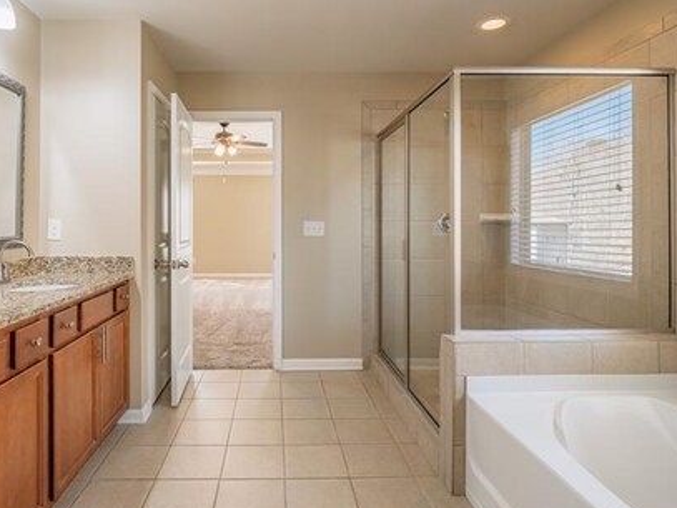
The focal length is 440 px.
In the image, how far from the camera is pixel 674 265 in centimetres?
223

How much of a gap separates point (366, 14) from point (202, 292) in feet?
17.5

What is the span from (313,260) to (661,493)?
2340 millimetres

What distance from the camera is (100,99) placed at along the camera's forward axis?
2.35 metres

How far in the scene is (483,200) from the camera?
8.93 feet

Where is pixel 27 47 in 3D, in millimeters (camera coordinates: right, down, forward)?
(-1748, -1157, 2180)

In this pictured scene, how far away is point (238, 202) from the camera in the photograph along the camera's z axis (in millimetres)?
8441

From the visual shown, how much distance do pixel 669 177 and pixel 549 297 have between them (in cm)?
87

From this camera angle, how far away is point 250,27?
2543mm

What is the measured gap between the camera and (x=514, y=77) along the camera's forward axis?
2.18 metres

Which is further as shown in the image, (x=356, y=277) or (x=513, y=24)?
(x=356, y=277)

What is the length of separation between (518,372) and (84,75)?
108 inches

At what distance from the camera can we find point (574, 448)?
1878mm

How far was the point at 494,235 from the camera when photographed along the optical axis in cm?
286

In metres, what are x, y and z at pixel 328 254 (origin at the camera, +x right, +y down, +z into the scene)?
(-0.11, -0.01, 3.57)

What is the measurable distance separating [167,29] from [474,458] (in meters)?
2.79

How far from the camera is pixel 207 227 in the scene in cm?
840

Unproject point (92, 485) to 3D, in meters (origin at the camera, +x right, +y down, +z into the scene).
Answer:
(-1.12, 1.03, 1.94)

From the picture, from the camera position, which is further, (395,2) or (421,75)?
(421,75)

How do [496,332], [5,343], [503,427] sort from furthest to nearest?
1. [496,332]
2. [503,427]
3. [5,343]

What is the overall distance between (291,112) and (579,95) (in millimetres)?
1942

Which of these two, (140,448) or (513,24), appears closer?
(140,448)

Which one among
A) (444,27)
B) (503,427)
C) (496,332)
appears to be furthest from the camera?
(444,27)
